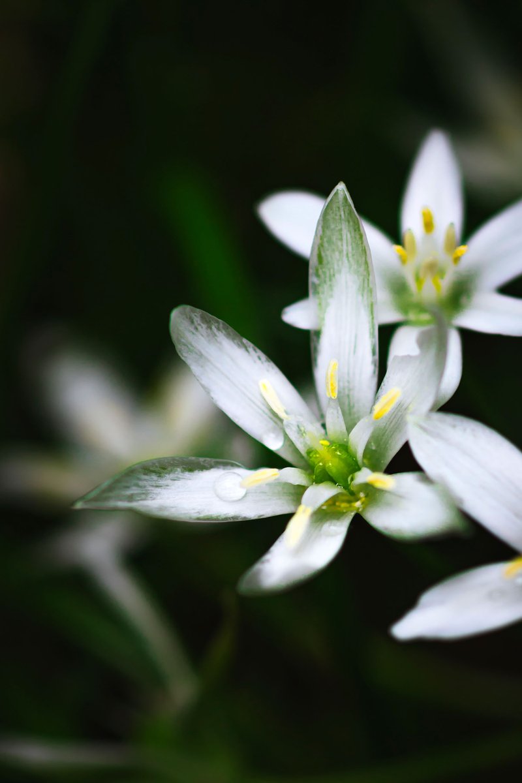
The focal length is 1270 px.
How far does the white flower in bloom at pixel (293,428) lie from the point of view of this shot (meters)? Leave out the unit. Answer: 0.103
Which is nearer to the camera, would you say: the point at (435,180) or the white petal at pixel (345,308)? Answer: white petal at pixel (345,308)
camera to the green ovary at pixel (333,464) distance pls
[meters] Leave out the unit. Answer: 0.103
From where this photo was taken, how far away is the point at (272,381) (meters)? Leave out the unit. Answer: 0.102
